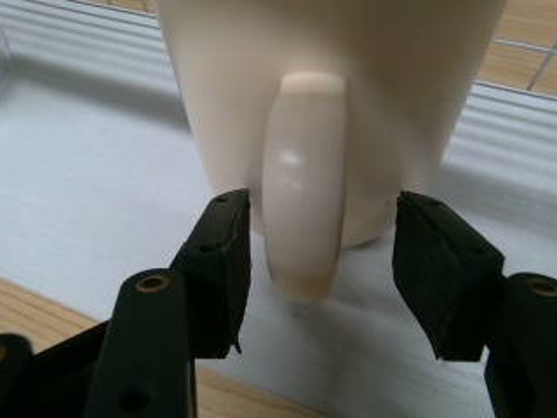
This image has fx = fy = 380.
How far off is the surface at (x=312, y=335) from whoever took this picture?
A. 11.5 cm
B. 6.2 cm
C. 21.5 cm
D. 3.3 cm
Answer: A.
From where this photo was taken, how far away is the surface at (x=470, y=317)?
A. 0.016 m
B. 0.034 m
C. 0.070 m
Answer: C.
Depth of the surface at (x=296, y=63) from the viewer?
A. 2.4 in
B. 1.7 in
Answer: A.
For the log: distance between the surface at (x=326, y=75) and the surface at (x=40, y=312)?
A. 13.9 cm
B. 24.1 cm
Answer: A.
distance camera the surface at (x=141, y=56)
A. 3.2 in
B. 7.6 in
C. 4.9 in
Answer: B.
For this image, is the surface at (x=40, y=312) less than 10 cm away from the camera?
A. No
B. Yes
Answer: A.
